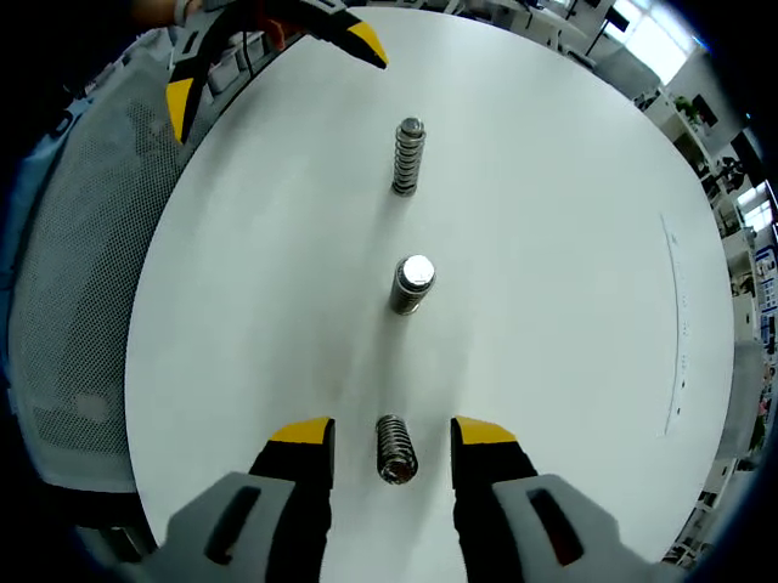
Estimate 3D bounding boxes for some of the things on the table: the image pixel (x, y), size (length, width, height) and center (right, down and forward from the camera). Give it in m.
metal spring: [396, 460]; [0.016, 0.015, 0.060]; [0.003, 0.071, 0.106] m
silver metal cylinder: [410, 135]; [0.015, 0.013, 0.060]; [0.010, -0.077, 0.139] m

